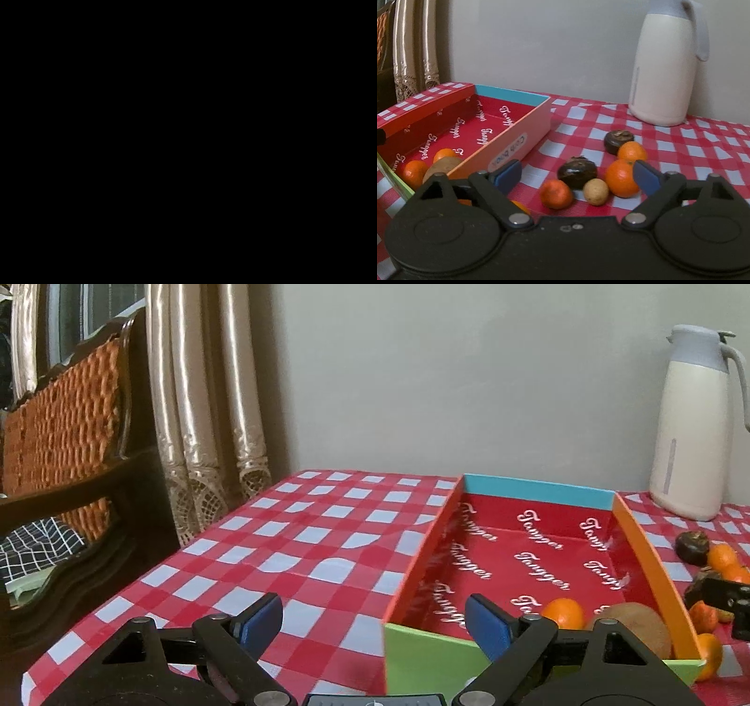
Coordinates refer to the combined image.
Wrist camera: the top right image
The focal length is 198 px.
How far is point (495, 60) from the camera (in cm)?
55.5
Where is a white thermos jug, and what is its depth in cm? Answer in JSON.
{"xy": [665, 62], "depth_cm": 31.7}
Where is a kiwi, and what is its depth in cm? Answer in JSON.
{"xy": [441, 165], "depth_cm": 14.2}
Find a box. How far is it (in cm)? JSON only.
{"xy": [520, 136], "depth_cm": 22.7}
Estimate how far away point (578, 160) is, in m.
0.196
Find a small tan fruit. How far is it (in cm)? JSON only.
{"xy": [596, 192], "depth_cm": 17.8}
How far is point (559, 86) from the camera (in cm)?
53.6
